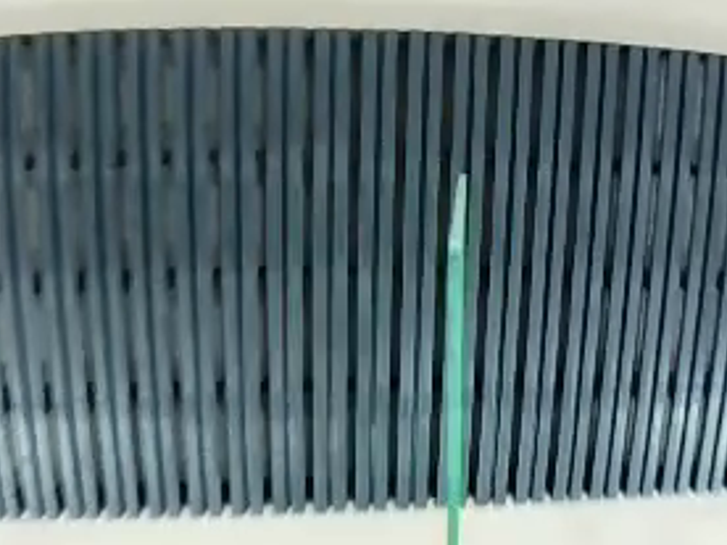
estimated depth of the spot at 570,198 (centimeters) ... 33.8
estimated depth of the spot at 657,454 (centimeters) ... 36.0
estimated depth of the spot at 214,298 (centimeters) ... 32.8
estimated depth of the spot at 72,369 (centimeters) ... 32.6
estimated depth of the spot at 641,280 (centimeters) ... 34.4
